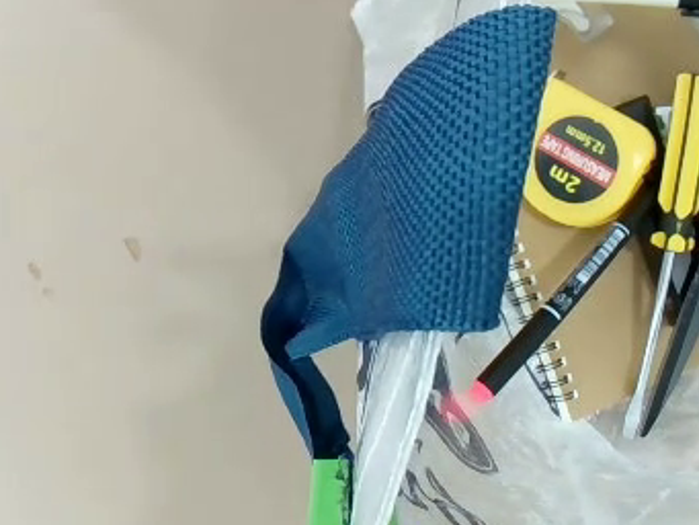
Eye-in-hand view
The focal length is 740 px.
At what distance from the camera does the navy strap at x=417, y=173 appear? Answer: around 9.9 centimetres
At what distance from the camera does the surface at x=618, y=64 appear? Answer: around 32.0 centimetres
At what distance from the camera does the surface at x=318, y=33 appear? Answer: around 37.3 centimetres
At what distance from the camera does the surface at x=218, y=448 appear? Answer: around 37.6 centimetres
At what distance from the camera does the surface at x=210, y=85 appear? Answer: around 37.6 centimetres
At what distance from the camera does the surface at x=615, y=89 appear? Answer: around 32.0 centimetres
